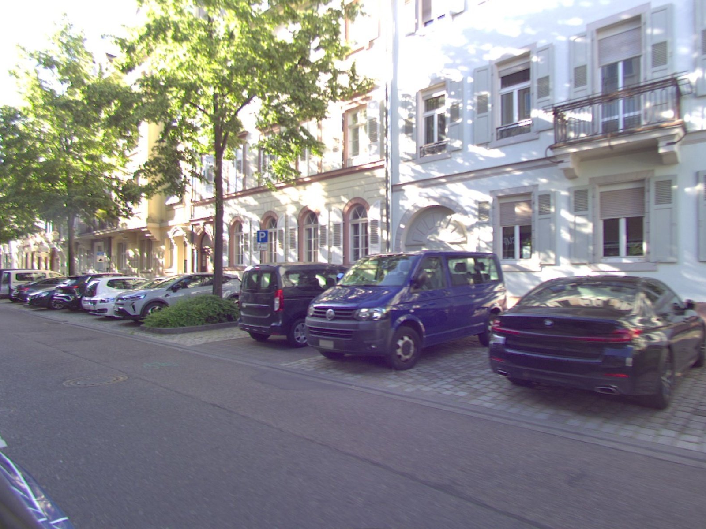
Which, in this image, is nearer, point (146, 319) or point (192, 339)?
point (192, 339)

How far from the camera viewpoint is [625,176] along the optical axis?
33.2 ft

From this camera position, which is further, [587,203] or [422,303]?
[587,203]

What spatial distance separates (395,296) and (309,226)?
11.8 meters

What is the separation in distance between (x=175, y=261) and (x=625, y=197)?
22.8 meters

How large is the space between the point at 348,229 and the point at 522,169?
690cm

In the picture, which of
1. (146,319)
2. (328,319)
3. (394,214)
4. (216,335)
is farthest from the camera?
(394,214)

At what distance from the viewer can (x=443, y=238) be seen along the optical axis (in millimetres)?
13863

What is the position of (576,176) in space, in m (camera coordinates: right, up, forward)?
(5.64, 2.15, 10.84)

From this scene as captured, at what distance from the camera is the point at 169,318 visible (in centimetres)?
1235

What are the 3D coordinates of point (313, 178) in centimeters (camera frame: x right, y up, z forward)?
(-154, 333, 1755)

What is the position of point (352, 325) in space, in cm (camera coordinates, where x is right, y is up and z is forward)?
(-1, -89, 659)

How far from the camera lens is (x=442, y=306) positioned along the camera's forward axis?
7.55 meters

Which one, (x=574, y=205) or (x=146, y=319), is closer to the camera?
(x=574, y=205)

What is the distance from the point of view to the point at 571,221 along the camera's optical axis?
1097cm

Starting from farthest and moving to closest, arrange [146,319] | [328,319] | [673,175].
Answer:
[146,319]
[673,175]
[328,319]

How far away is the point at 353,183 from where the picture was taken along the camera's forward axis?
1627cm

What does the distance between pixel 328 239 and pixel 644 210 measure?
10.5 meters

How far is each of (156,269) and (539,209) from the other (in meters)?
23.5

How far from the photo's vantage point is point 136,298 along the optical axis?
1363cm

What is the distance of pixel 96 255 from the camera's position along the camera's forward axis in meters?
32.1

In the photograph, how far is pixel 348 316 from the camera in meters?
6.57

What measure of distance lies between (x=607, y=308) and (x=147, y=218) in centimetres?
2712
